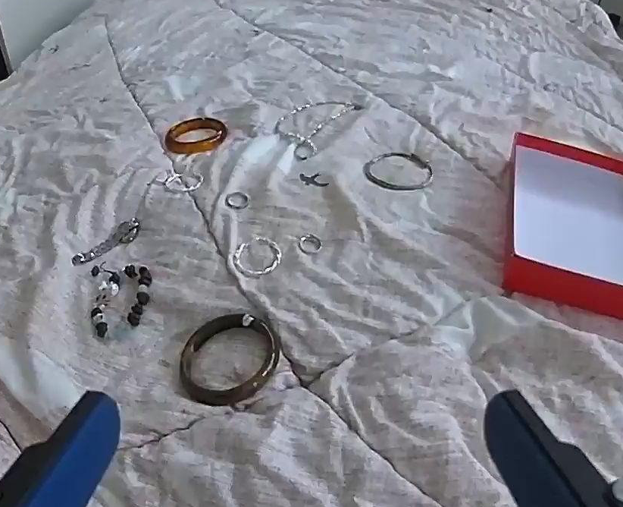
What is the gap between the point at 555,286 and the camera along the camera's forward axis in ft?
1.098

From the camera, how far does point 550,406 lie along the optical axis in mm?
277

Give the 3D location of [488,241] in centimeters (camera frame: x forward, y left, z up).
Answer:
(39.9, -15.9, 1.1)

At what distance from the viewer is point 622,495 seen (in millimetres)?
61

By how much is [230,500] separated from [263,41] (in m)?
0.752

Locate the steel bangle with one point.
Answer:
(398, 171)

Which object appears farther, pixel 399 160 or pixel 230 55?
pixel 230 55

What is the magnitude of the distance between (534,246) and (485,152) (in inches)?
5.88

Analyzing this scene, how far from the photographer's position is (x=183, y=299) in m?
0.370

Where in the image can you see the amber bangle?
(196, 133)

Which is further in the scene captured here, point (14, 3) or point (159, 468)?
point (14, 3)

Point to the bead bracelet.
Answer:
(121, 298)

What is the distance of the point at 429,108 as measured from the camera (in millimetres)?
560

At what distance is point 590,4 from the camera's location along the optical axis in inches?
43.28

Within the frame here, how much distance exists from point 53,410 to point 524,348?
341 mm

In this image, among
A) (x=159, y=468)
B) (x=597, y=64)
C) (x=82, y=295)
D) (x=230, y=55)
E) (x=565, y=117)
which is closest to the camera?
(x=159, y=468)

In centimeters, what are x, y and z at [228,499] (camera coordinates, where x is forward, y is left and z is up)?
(24.5, 4.9, -14.6)

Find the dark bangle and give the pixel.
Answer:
[231, 357]

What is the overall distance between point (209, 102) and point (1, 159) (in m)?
0.305

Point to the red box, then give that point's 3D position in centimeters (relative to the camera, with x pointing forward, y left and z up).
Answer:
(528, 281), at (34.3, -17.3, -2.2)

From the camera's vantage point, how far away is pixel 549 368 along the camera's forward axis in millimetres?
297

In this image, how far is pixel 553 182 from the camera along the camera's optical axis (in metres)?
0.467
